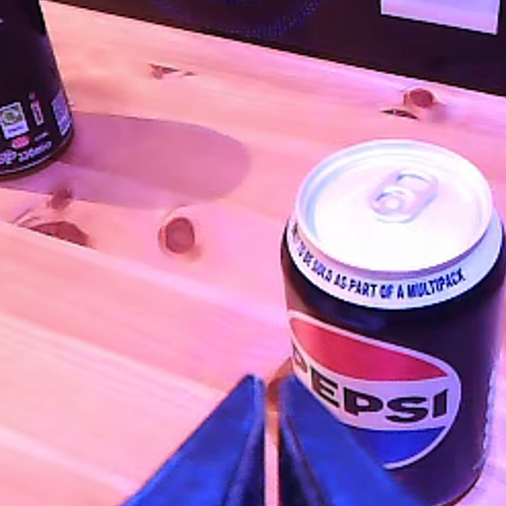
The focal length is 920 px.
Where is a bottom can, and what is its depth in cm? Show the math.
Location: (394, 244)
Edges: (289, 310), (499, 332)
Apparent span = sqrt((499 - 289)^2 + (332 - 310)^2) = 211 px
Actual span: about 5.9 cm
Depth = focal length * actual span / apparent span = 920 * 5.9 / 211 = 25.7 cm
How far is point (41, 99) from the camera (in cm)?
44.7
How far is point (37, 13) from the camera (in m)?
0.433
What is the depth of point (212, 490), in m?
0.096
